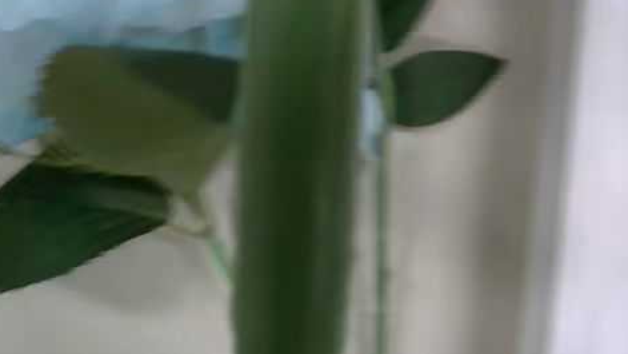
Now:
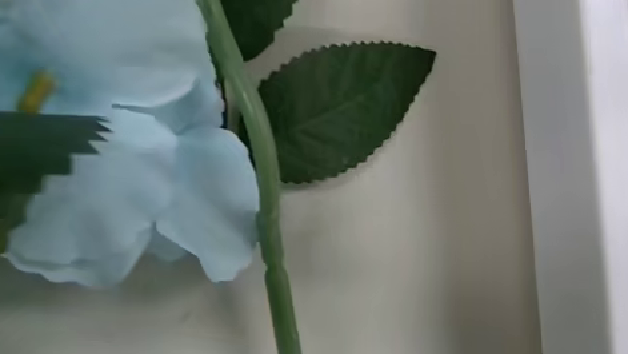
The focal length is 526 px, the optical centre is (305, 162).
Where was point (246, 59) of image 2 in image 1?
[390, 51]
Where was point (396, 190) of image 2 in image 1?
[466, 141]
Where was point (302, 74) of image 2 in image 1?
[420, 64]
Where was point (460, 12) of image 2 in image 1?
[529, 38]
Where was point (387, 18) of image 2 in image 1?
[480, 36]
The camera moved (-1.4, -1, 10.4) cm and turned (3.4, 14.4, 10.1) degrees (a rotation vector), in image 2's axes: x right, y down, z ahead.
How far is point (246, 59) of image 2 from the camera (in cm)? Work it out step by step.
Match in image 1: (390, 51)
Lens distortion: small
Without the rotation = (390, 51) rotated by (-3.4, -14.4, -10.1) degrees = (240, 82)
Parallax in y = 82 - 59 = 23 px
Pixels from centre = 82 - 162 = -80 px
Depth = (focal length * move down - pixels from centre * move ahead) / parallax = (526 * (-1) - (-80) * 10.4) / 23 = (-526 - (-832)) / 23 = 306 / 23 = 13.3 cm
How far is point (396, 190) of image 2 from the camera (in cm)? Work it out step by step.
Match in image 1: (466, 141)
Lens distortion: small
Without the rotation = (466, 141) rotated by (-3.4, -14.4, -10.1) degrees = (326, 157)
Parallax in x = 326 - 396 = -70 px
Pixels from centre = 326 - 305 = 21 px
Depth = (focal length * move right - pixels from centre * move ahead) / parallax = (526 * (-1.4) - 21 * 10.4) / (-70) = (-736.4 - 218.4) / (-70) = -954.8 / (-70) = 13.6 cm
